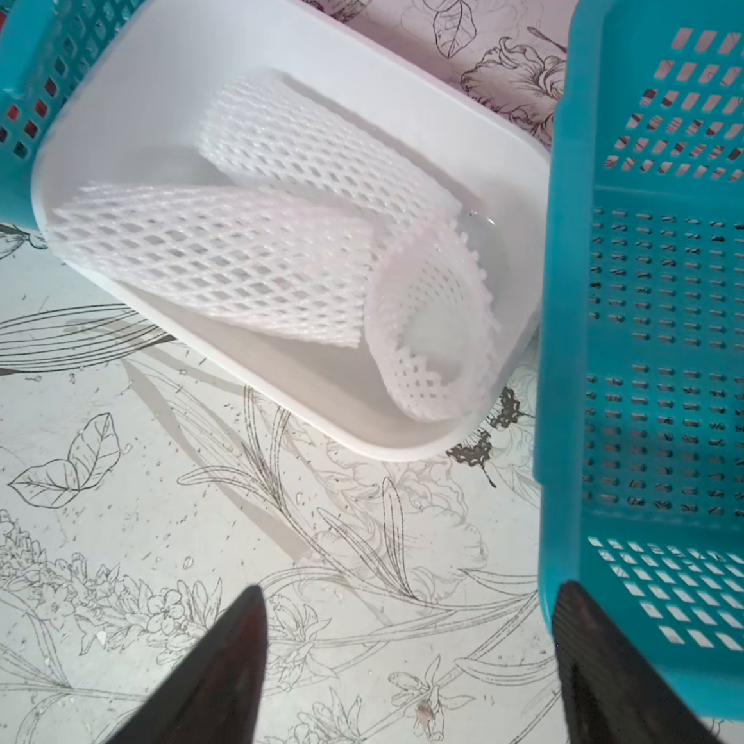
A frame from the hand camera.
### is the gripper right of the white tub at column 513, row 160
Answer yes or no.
No.

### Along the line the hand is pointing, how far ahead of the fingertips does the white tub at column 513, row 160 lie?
Something like 0.177 m.

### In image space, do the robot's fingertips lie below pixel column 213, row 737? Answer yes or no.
No.

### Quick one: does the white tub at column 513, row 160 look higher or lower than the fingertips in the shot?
The white tub at column 513, row 160 is higher in the shot.

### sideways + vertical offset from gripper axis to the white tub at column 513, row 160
Move the gripper 0.050 m right and 0.076 m up.

